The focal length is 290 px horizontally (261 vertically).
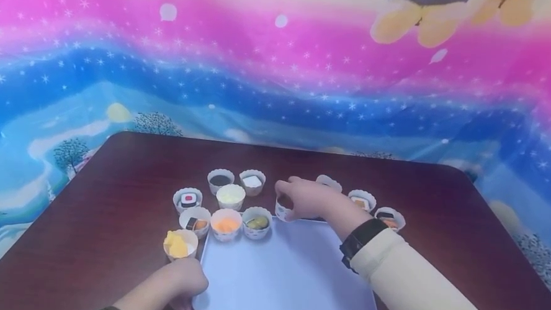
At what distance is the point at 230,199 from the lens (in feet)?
2.067

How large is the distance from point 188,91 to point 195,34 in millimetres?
152

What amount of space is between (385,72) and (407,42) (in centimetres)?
8.2

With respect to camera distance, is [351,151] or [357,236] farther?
[351,151]

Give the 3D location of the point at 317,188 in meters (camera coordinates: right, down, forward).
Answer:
(0.069, 0.060, 0.496)

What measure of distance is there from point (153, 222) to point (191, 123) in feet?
1.063

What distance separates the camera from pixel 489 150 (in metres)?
0.849

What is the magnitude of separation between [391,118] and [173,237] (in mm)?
596

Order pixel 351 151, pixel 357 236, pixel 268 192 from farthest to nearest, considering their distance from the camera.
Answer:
pixel 351 151 → pixel 268 192 → pixel 357 236

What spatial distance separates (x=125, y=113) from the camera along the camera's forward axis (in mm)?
783

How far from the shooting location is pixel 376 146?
0.828 metres

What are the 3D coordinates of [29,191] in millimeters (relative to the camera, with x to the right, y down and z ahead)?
(-463, 76, 524)

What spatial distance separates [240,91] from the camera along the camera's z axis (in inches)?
27.45

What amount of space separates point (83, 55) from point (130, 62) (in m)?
0.103

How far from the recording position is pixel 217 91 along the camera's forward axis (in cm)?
72.1

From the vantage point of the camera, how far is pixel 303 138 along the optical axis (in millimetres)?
801

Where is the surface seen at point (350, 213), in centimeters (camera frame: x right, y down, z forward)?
(10.9, 9.6, 45.2)

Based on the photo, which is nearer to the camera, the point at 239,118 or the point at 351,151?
the point at 239,118

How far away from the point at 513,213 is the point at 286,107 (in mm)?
591

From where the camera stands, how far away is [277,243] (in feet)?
1.978

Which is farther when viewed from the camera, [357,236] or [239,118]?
[239,118]

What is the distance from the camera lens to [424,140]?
2.672 ft

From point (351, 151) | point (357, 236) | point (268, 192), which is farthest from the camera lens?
point (351, 151)
